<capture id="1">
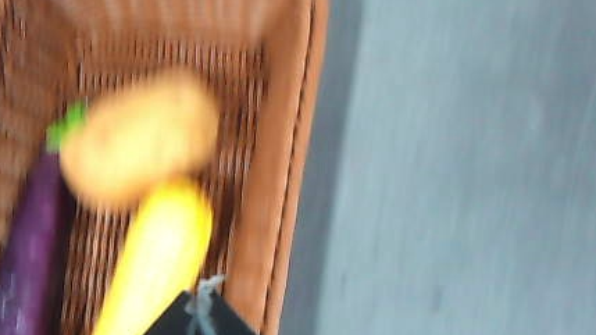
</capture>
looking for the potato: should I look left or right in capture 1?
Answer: Left
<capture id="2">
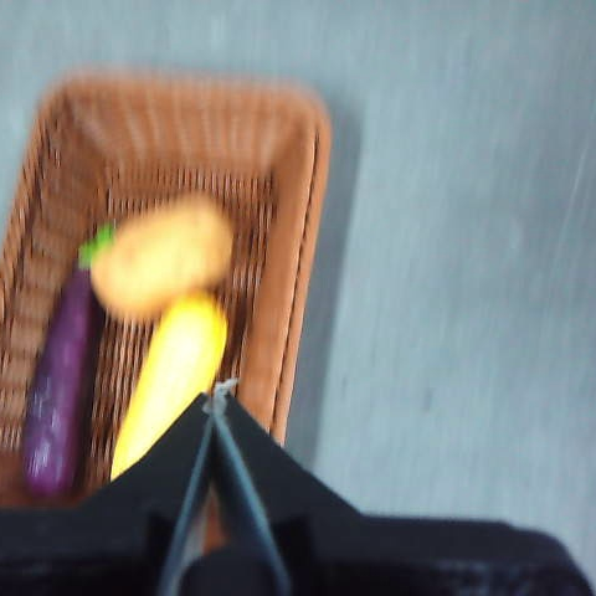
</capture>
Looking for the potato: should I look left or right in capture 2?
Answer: Left
